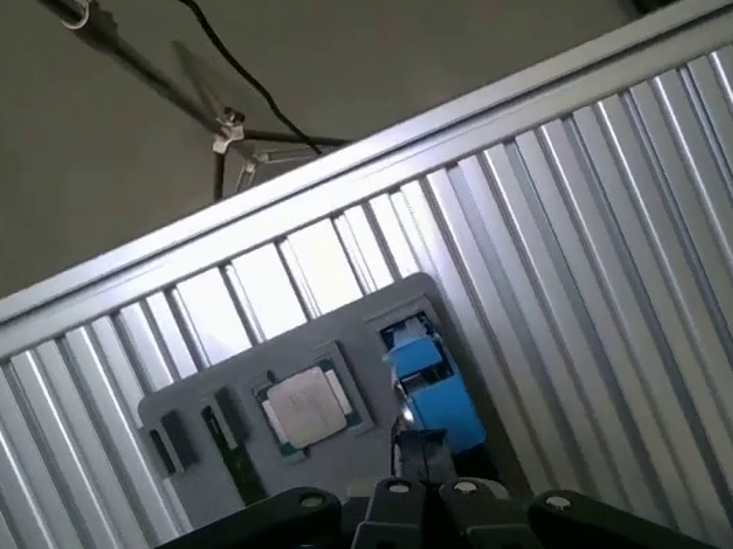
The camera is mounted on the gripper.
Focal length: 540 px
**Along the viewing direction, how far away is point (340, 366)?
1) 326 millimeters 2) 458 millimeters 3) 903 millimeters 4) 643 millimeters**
1) 326 millimeters

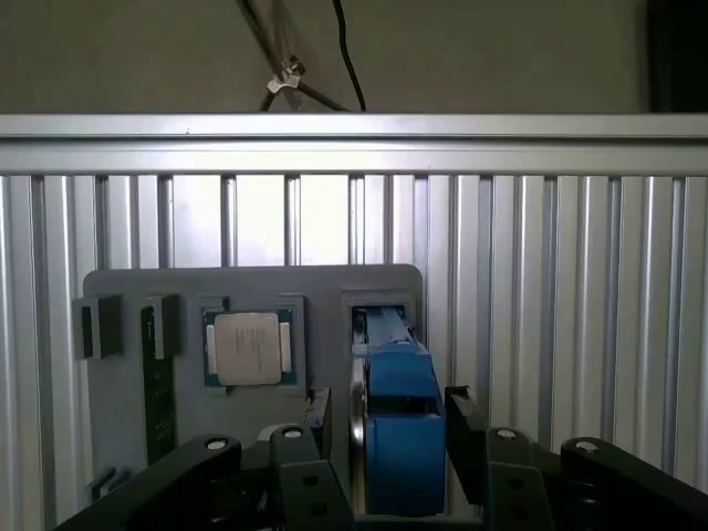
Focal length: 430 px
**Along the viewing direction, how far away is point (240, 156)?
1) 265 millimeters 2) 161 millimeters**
1) 265 millimeters

